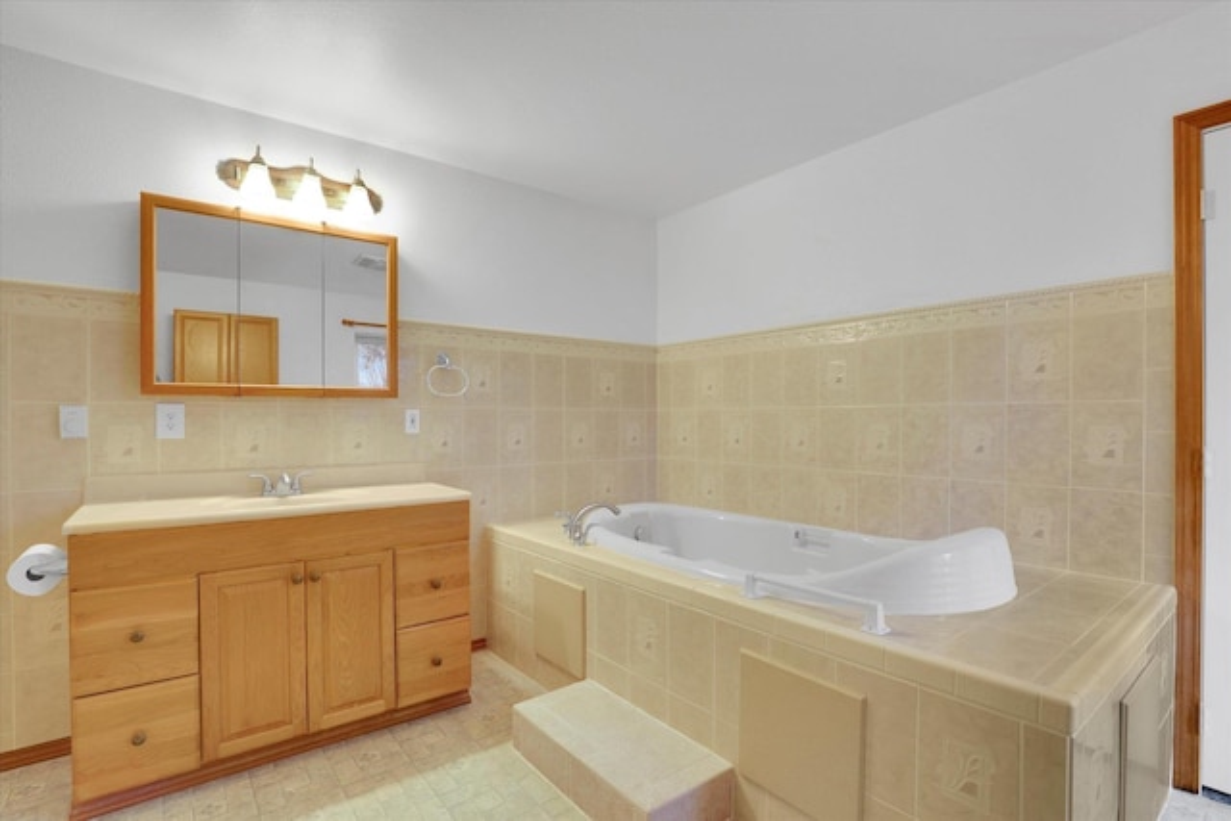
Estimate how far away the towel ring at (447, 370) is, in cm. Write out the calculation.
Edges: (424, 379), (469, 379)
Real size ≈ 21.1 cm
Size in the image = 469 − 424 = 45 px
Focal length ≈ 590 px
Depth = focal length × real size ÷ size in the image = 590 × 21.1 ÷ 45 = 276.6 cm
